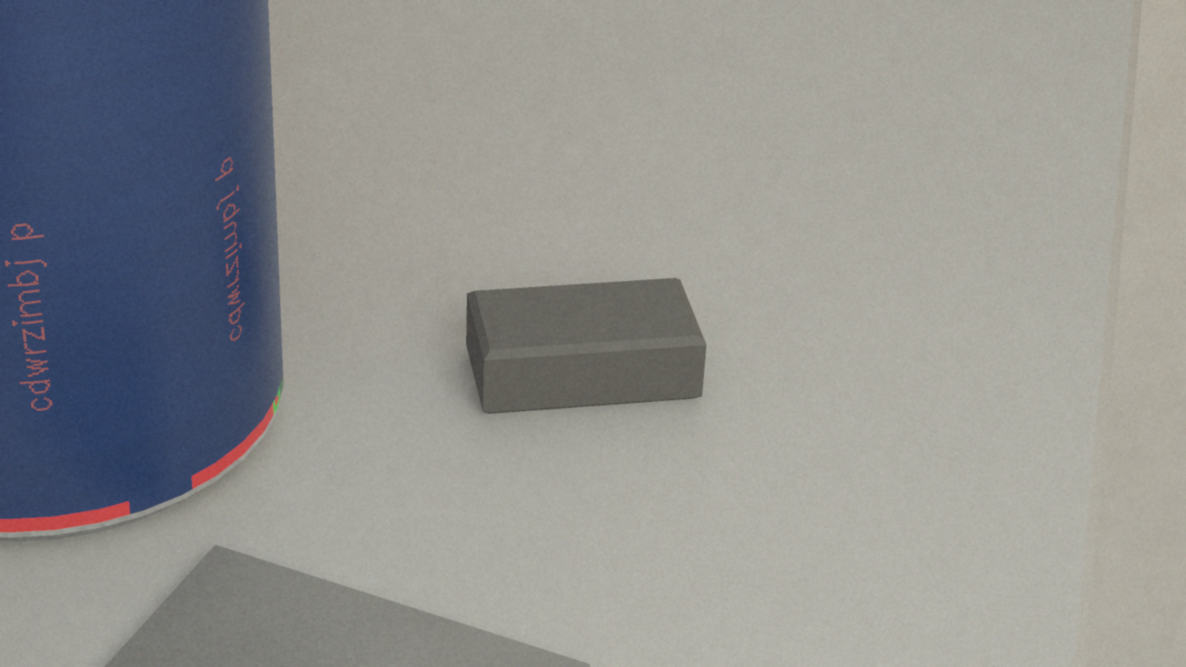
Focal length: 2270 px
depth at the block at pixel (584, 345) (inches) = 14.1
closest between the spot at pixel (491, 68) and the spot at pixel (1174, 480) = spot at pixel (491, 68)
further back: the spot at pixel (121, 413) or the spot at pixel (287, 238) = spot at pixel (287, 238)
the spot at pixel (196, 214) depth value (inches) = 12.3
relative depth the spot at pixel (355, 248) wrt the spot at pixel (272, 251) (inches) = 2.5
